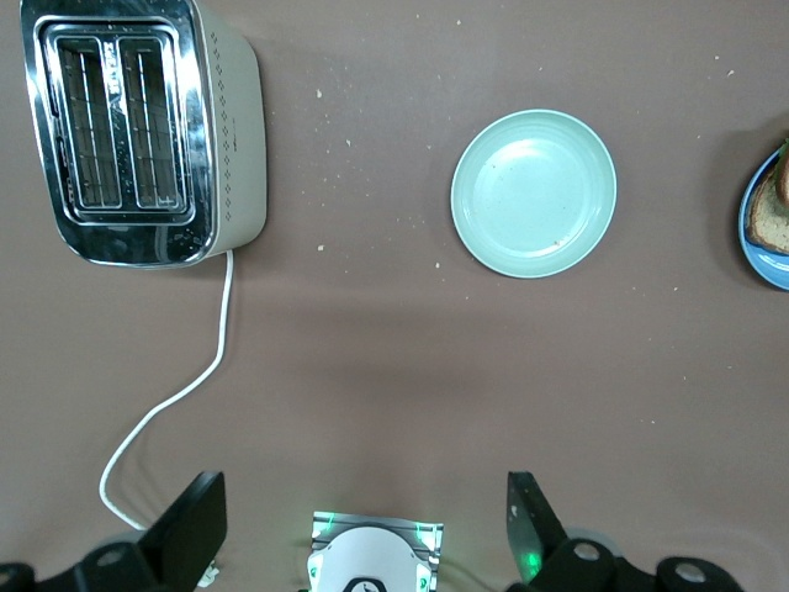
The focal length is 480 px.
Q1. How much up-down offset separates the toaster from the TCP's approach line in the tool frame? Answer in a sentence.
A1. You need 219 millimetres up.

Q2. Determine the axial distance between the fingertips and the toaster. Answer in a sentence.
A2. I'd say 274 millimetres.

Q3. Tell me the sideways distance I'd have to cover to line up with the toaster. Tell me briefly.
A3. Roughly 213 millimetres left.

